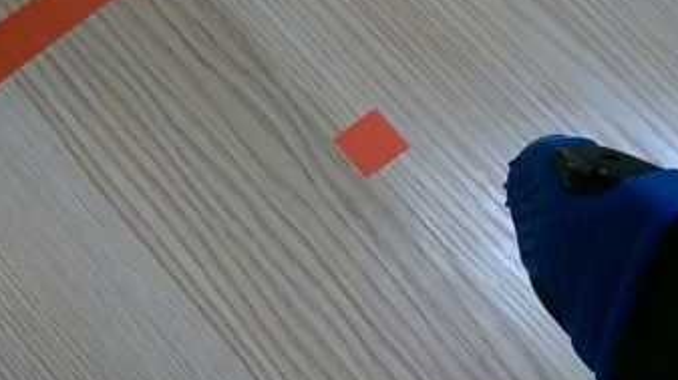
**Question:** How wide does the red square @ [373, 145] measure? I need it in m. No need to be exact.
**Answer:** 0.02 m

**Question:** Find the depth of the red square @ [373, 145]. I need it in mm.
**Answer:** 285 mm

